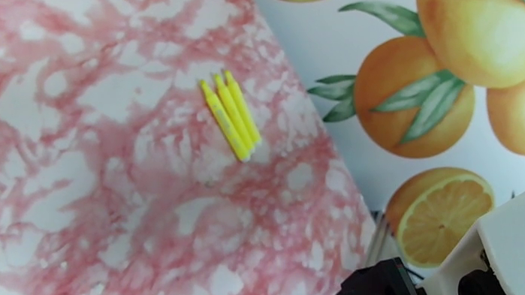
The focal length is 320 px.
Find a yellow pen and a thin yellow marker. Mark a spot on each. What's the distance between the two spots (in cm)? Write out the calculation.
Yellow pen: at (230, 133), depth ≈ 40.7 cm
Thin yellow marker: at (230, 106), depth ≈ 42.4 cm
Gap across the image ≈ 3.8 cm
Depth gap = 42.4 − 40.7 = 1.7 cm
Total distance = √(gap across the image² + depth gap²) = √(3.8² + 1.7²) = 4.2 cm
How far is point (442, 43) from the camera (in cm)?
55.3
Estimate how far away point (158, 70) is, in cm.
35.5
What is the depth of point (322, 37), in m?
0.66
